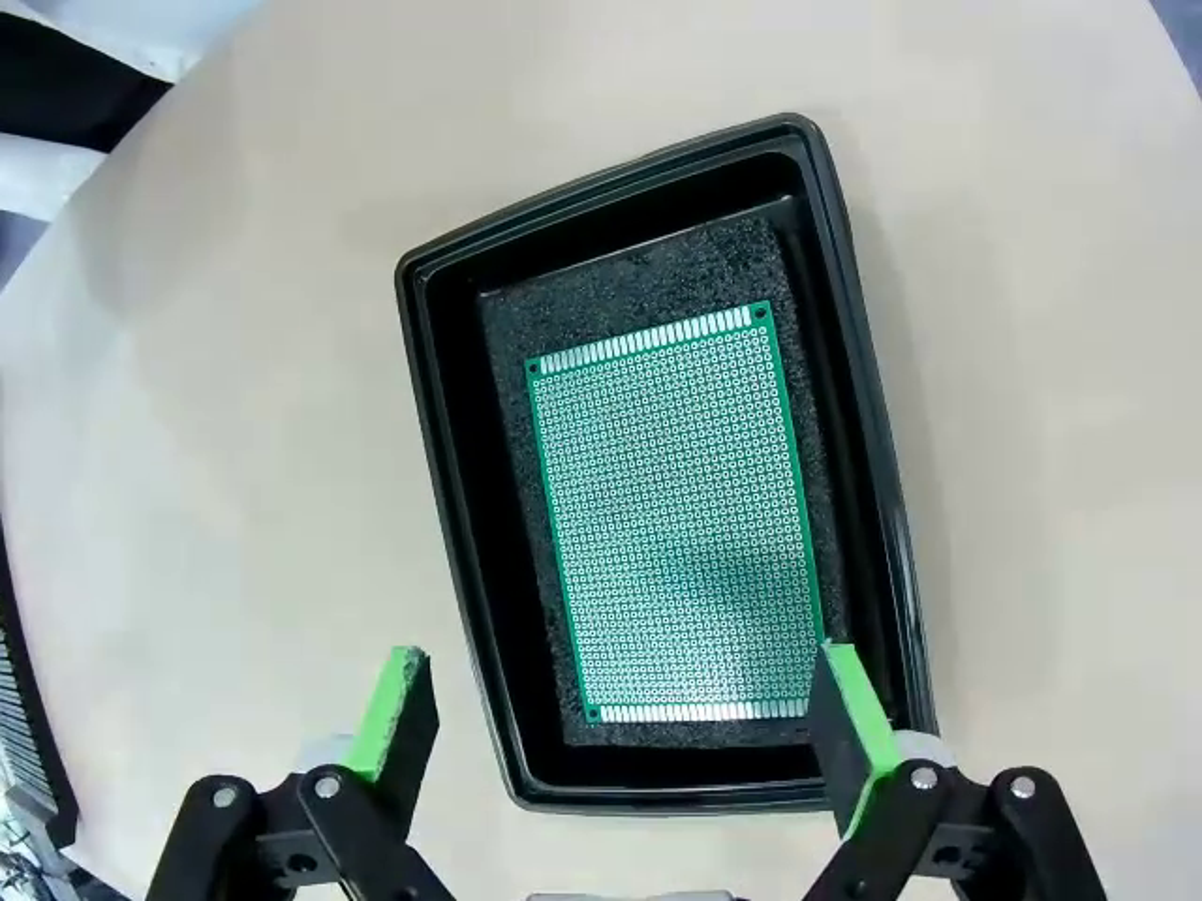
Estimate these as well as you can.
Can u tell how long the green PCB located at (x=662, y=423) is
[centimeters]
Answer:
12.0 centimeters.
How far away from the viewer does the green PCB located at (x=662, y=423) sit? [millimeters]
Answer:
198 millimeters.
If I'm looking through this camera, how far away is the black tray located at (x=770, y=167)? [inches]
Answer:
6.6 inches.
